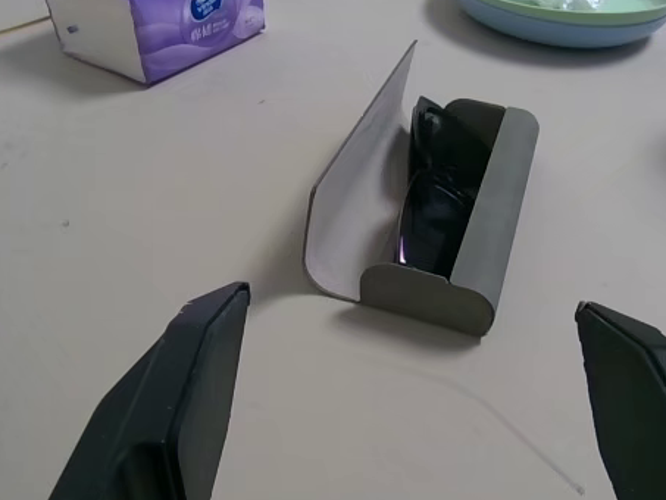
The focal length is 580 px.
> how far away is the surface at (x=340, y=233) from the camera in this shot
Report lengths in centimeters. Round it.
Maybe 29 cm.
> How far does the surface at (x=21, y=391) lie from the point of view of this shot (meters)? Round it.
Around 0.22 m.
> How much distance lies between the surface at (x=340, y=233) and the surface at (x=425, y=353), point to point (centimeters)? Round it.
roughly 8 cm
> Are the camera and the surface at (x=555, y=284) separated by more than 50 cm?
no
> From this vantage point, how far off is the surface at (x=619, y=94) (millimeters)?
Estimated at 411 mm.
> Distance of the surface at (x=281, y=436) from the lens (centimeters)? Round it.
Approximately 21 cm.
